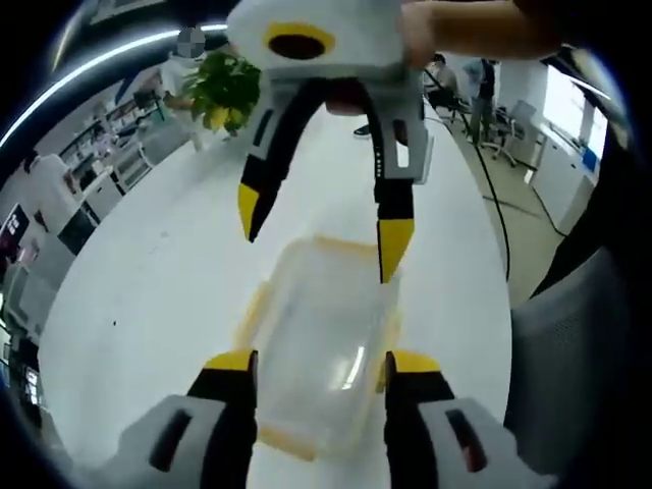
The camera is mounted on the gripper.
**Is the camera more than 59 cm away from the white round table at (153,294)? Answer yes or no.**
No

**closer one? the point at (293,376) / the point at (432,197)**
The point at (293,376)

**Along the viewing direction, how far away is the potted plant at (223,87)? (in cm)**
34.9 cm

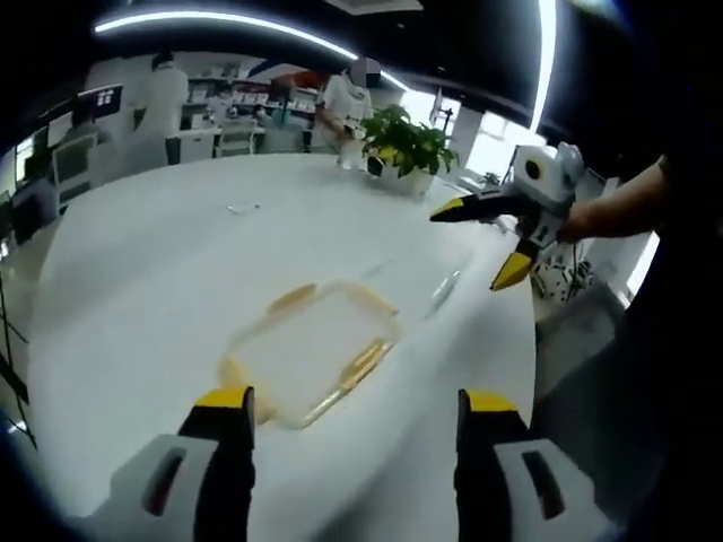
**Is the camera more than 50 cm away from the point at (478,303)? Answer yes or no.**
No

**closer one? the point at (363,175) / the point at (290,127)**
The point at (363,175)

**Along the viewing direction, how far away is the point at (555,248)? (in cm)**
19.7 cm

